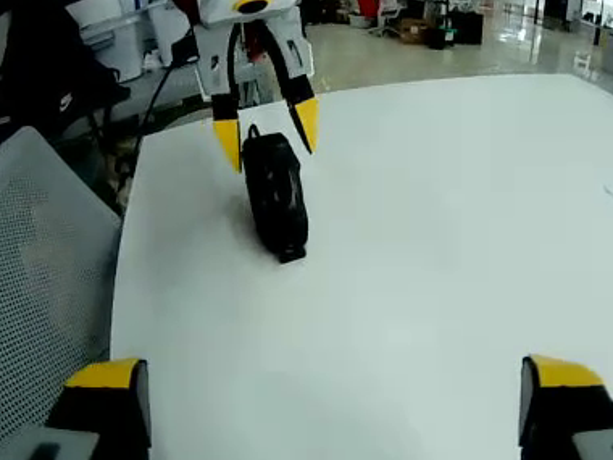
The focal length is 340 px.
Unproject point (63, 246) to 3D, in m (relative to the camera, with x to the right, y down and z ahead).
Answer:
(-0.232, 0.020, 0.265)

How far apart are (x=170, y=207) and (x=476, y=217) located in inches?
13.23

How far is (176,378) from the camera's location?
0.716 ft

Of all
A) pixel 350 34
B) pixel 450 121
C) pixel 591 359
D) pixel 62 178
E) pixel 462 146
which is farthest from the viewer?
pixel 350 34

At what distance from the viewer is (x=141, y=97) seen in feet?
3.02

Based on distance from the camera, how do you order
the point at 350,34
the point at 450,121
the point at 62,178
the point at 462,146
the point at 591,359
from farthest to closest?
1. the point at 350,34
2. the point at 450,121
3. the point at 462,146
4. the point at 62,178
5. the point at 591,359

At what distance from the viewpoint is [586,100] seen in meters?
0.58

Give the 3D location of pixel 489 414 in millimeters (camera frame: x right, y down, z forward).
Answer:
(114, 122, 174)

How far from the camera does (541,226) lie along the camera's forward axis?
294 mm

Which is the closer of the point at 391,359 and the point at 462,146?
the point at 391,359

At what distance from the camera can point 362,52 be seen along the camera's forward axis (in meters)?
3.56

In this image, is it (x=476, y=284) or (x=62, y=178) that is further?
(x=62, y=178)

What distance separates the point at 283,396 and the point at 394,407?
7.2cm

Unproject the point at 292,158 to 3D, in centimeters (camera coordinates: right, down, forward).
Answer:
(-1.2, -6.0, 28.5)

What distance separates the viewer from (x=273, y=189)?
0.927ft

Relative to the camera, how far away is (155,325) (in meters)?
0.25

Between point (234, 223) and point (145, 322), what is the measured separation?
0.444 feet

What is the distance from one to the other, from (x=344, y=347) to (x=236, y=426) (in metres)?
0.09

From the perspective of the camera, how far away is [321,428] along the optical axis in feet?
0.61

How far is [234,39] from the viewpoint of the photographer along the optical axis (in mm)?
260

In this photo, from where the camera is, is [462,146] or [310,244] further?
[462,146]

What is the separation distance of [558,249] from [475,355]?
0.16 m

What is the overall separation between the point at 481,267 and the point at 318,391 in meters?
0.17
